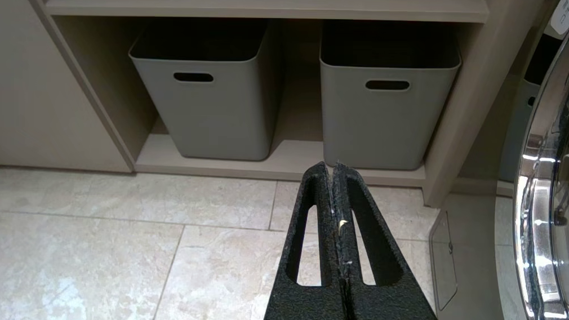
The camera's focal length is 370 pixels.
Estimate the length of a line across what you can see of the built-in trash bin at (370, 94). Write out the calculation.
True size ≈ 23.3 cm
Edge pixels: (322, 93), (446, 96)
Size in pixels = √((446 − 322)² + (96 − 93)²) = 124 px
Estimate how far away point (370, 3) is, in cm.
57.2
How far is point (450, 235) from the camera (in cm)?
64.9
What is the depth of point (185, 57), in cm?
88.9
